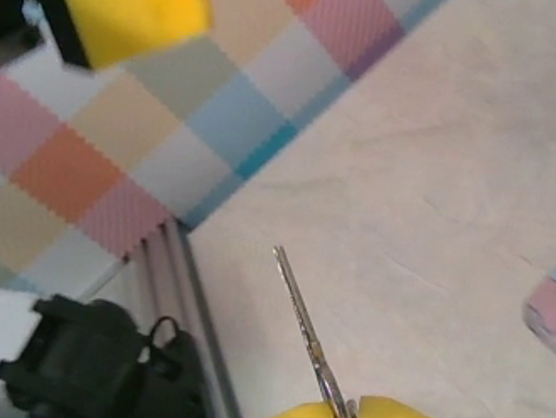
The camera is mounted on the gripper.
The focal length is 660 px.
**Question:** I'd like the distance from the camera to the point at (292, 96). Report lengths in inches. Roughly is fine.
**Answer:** roughly 30 inches

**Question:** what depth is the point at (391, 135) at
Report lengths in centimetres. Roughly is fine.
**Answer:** roughly 60 centimetres

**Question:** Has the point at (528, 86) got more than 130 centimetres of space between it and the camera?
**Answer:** no

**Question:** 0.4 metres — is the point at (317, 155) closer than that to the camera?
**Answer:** no

